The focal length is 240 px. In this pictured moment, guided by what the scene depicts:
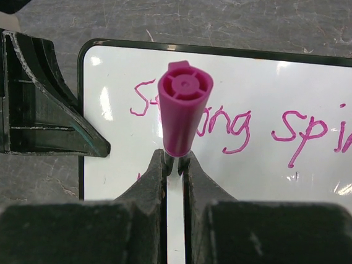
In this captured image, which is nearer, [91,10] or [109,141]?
[109,141]

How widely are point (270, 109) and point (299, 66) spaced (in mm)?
33

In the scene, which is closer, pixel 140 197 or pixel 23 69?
pixel 140 197

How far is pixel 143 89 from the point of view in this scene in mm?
198

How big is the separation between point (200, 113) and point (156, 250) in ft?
0.14

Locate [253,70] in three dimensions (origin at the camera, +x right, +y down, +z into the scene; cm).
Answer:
(5.4, -4.3, 16.8)

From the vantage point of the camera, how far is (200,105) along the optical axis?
62 mm

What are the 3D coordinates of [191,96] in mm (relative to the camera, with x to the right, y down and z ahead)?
(4, -9, 60)

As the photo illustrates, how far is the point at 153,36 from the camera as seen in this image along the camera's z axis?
1.256 feet

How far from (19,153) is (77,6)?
35.5cm

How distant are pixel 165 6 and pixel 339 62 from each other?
0.33 m

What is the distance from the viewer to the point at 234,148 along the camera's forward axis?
0.606 ft

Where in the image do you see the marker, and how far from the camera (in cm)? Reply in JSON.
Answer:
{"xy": [182, 111], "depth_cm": 6.3}

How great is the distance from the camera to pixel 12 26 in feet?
0.69

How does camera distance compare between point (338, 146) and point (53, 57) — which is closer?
point (338, 146)

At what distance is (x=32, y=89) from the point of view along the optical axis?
204 millimetres

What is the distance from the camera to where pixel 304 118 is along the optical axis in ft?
0.54

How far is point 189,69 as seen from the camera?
6.0 centimetres
